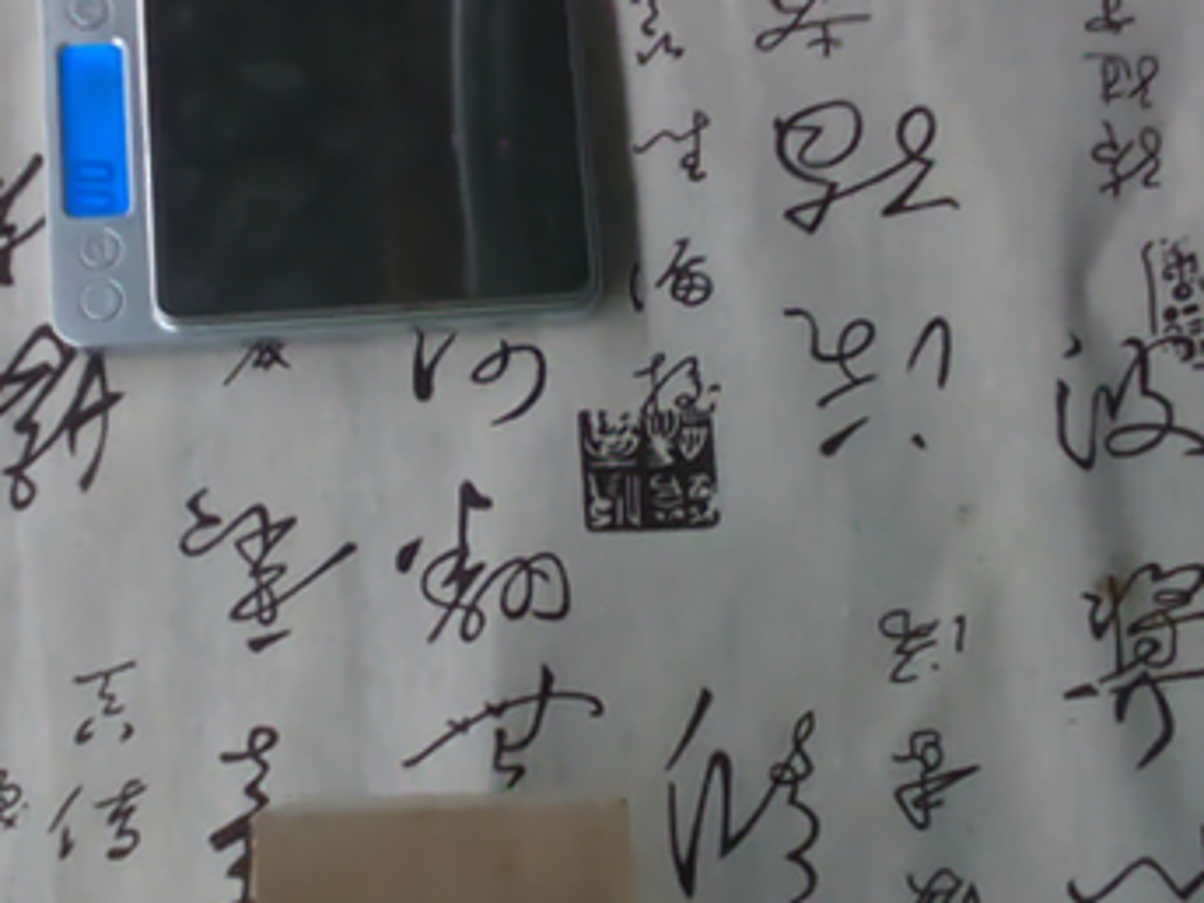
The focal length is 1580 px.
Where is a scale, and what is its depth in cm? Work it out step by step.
Position in the image: (344, 106)
Opposite edges: (55, 139), (586, 101)
Span in pixels = √((586 − 55)² + (139 − 101)²) = 532 px
Actual span ≈ 12.1 cm
Distance from the camera = focal length × actual span / span in pixels = 1580 × 12.1 / 532 = 35.9 cm
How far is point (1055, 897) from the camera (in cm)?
34.1
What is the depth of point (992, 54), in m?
0.374
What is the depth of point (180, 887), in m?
0.341
